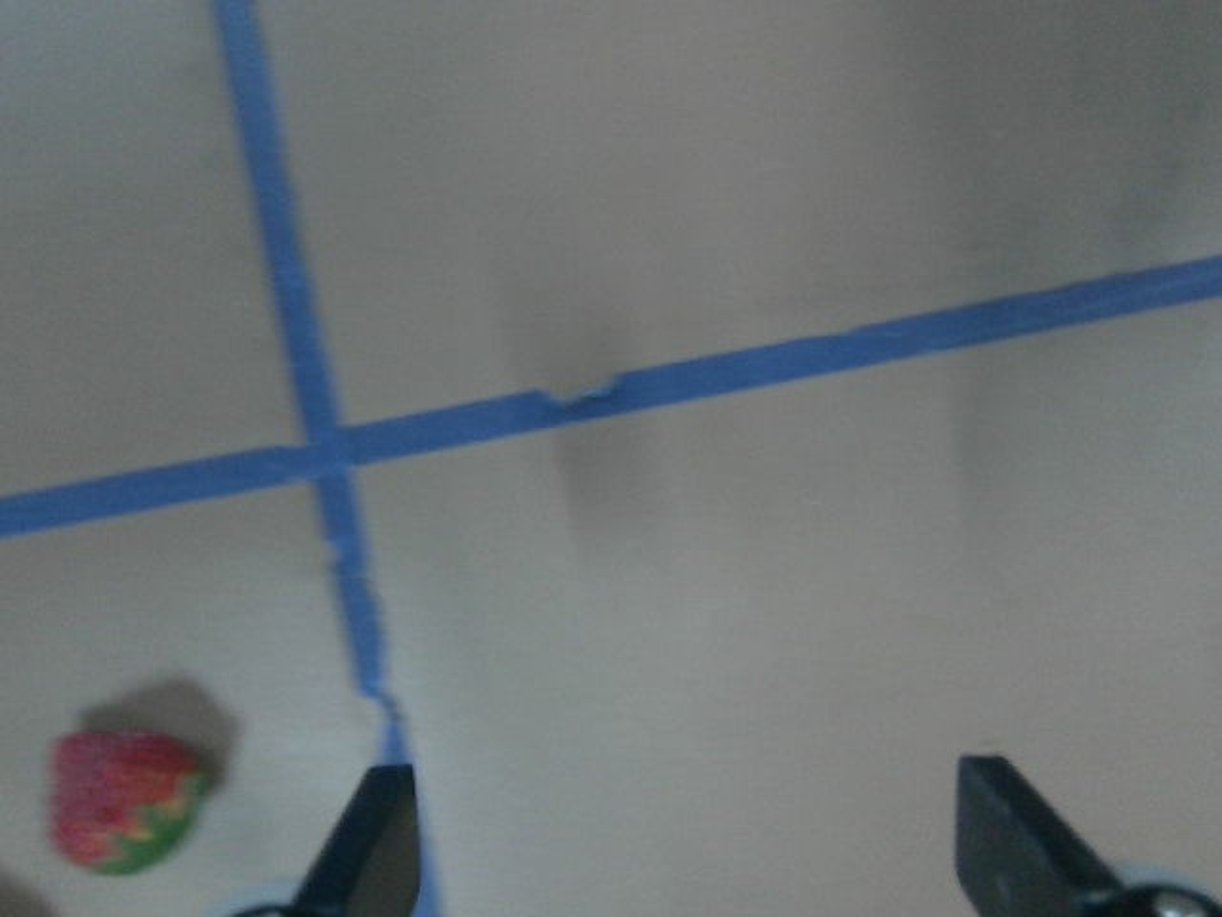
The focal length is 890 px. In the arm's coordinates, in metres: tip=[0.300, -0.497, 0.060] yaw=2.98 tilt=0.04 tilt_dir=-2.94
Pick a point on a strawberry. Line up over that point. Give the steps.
Strawberry: pixel (128, 788)
Where the gripper would land: (656, 667)
Gap right in the picture ≈ -0.121 m
Gap up in the picture ≈ -0.016 m
Picture right, in the arm's axes = (cos(yaw), sin(yaw)) = (cos(2.98), sin(2.98)) = (-0.987, 0.161)
Picture up, in the arm's axes = (-sin(yaw), cos(yaw)) = (-0.161, -0.987)
Move = gap right * picture right + gap up * picture up = -0.121 * (-0.987, 0.161) + (-0.016) * (-0.161, -0.987) = (0.122, -0.004) m
Goal = tip + move = (0.300, -0.497) + (0.122, -0.004) = (0.422, -0.501) m
Length of the move = sqrt(0.122^2 + (-0.004)^2) = 0.122 m
Lined up before the move (within 0.02 m)? 0.122 >= 0.02, so no
